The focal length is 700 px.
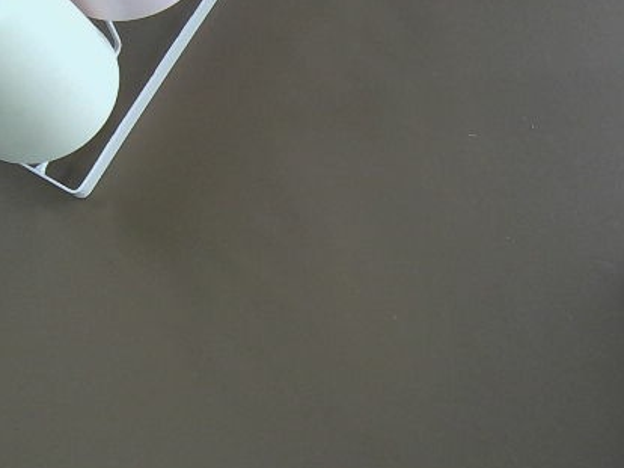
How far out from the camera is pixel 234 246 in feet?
1.269

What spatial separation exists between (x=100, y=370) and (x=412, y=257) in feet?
0.586

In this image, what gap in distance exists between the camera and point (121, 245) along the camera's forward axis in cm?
38.7

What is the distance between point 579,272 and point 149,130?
0.828 feet

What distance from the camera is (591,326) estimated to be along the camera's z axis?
38.1 centimetres

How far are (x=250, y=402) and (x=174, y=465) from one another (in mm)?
51

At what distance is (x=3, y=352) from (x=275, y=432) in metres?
0.151

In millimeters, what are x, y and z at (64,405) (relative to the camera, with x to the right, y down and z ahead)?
(-131, 90, 373)

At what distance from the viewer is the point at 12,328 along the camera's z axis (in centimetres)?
37.9

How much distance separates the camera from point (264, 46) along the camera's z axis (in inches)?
15.98

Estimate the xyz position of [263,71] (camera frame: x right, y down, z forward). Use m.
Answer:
(-0.028, -0.094, 0.403)

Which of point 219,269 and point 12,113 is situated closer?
point 12,113

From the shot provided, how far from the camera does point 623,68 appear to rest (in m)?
0.405

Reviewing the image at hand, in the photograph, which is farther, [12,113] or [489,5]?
[489,5]

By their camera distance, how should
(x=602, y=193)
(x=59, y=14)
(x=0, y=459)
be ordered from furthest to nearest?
1. (x=602, y=193)
2. (x=0, y=459)
3. (x=59, y=14)

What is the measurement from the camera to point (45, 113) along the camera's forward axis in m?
0.282

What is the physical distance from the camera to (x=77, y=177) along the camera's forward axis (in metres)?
0.392

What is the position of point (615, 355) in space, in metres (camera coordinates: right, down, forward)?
(0.164, 0.065, 0.379)

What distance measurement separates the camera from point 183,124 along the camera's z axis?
1.306 ft

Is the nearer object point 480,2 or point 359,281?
point 359,281

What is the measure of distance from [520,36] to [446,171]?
0.093m

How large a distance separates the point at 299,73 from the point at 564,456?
0.254 metres

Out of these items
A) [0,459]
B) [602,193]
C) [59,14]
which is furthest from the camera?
[602,193]
